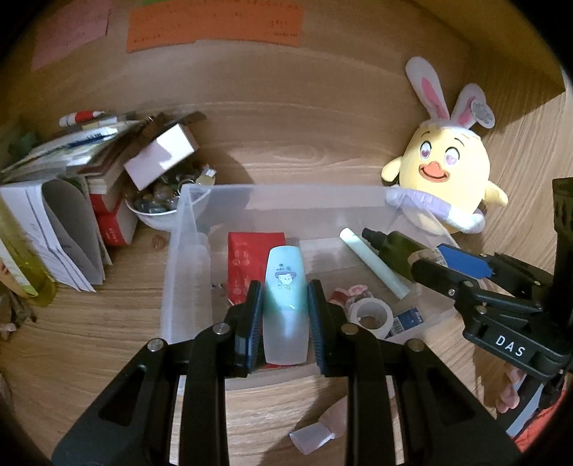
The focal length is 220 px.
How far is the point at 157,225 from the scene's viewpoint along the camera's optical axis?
204 millimetres

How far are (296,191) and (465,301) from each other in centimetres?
17.1

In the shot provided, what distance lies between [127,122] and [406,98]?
38.3cm

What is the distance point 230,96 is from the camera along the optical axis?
0.226 meters

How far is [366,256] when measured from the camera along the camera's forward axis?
240 millimetres

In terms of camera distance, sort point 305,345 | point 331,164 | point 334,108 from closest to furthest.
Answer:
point 305,345, point 334,108, point 331,164

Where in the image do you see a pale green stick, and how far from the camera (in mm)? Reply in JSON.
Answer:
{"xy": [374, 267], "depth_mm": 229}

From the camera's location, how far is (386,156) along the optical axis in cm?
34.5

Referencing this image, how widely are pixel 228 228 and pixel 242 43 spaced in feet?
0.715

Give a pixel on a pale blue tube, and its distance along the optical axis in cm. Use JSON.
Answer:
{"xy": [285, 286], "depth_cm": 11.7}

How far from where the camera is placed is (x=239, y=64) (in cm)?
20.0

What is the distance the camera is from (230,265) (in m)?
0.189

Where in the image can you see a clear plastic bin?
(186, 229)

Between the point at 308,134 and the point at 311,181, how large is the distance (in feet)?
0.265

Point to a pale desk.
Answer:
(107, 333)

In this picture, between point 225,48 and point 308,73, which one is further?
point 308,73

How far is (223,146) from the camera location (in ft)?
0.882

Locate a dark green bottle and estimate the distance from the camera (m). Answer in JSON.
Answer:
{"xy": [398, 251], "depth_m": 0.219}

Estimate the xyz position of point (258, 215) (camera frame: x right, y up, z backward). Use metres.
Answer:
(-0.027, 0.016, -0.220)

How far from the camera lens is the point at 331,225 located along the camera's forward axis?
0.844 ft

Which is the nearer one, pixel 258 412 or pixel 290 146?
pixel 258 412

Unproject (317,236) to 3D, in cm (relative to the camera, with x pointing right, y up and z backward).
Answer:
(3.8, -0.6, -26.5)
